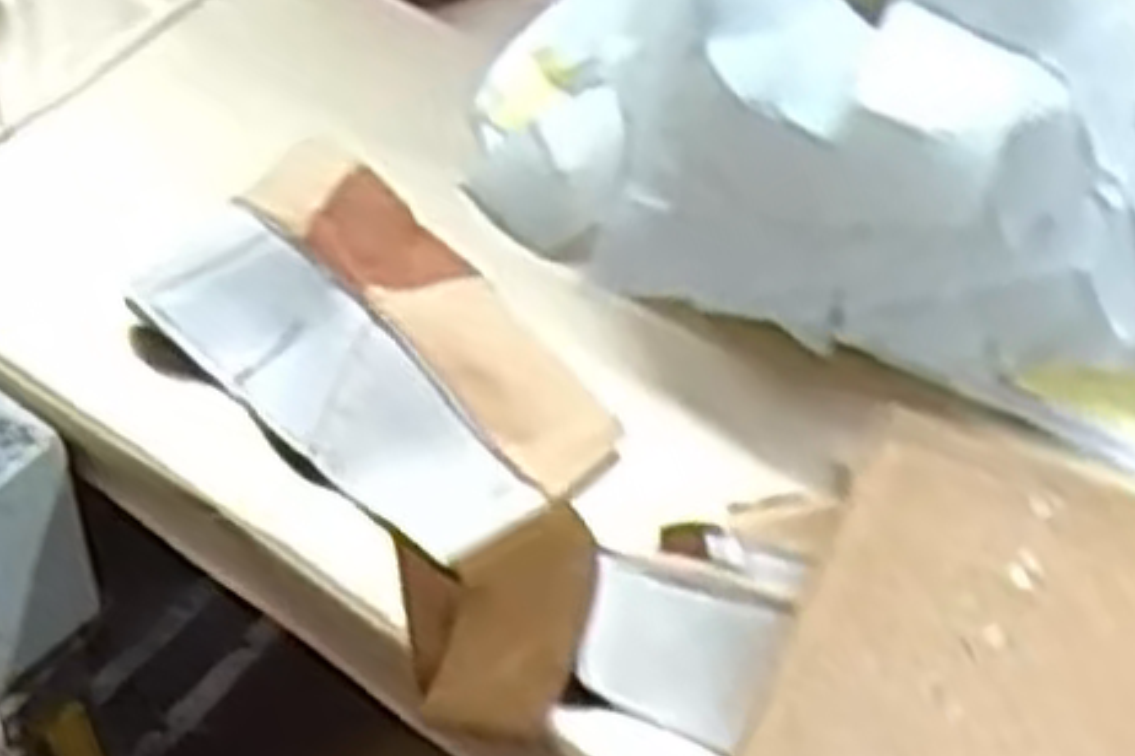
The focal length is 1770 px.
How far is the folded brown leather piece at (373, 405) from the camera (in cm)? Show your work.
Edge pixels: (214, 224), (562, 700)
Physical size ≈ 28.7 cm
Size in the image = √((562 - 214)² + (700 - 224)²) = 590 px
Distance = focal length × physical size / size in the image = 1770 × 28.7 / 590 = 86.1 cm
